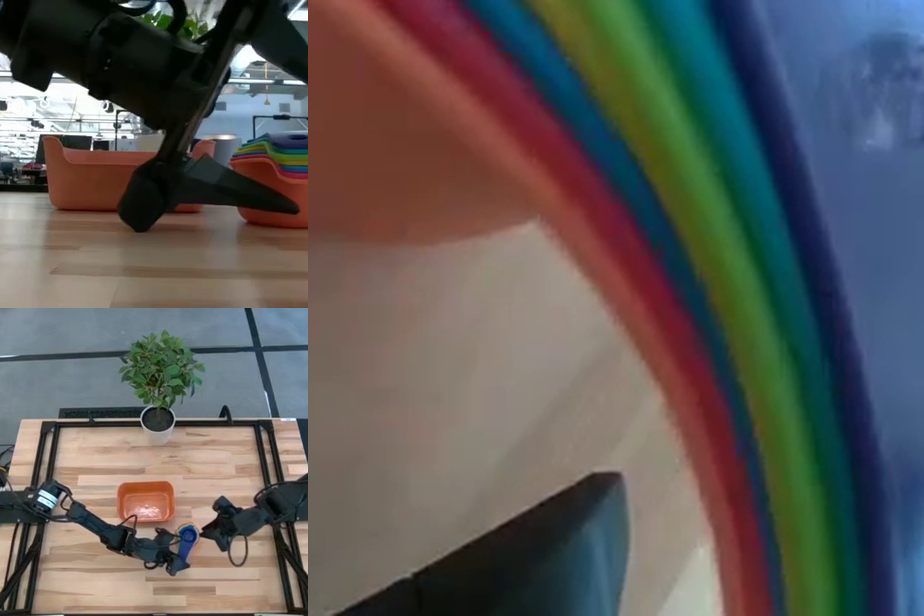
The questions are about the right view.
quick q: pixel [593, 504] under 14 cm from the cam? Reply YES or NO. YES
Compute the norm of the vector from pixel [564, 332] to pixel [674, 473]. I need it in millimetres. Roughly 32 mm
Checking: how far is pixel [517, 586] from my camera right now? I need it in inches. Roughly 3.0 in
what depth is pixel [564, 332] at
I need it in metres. Roughly 0.134 m
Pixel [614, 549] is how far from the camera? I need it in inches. Roughly 3.9 in
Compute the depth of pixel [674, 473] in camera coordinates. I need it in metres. Roughly 0.145 m
